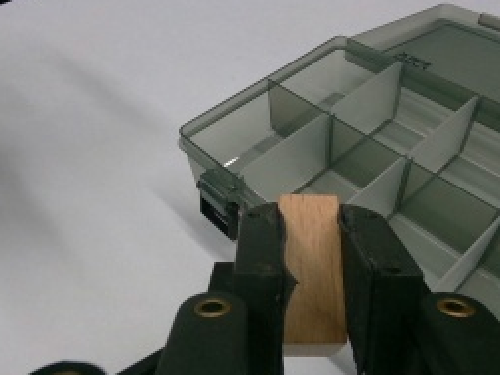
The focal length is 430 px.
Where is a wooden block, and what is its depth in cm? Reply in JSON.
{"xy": [314, 320], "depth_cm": 8.7}
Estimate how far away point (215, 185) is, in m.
0.209
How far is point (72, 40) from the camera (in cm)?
37.6
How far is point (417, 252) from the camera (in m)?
0.214
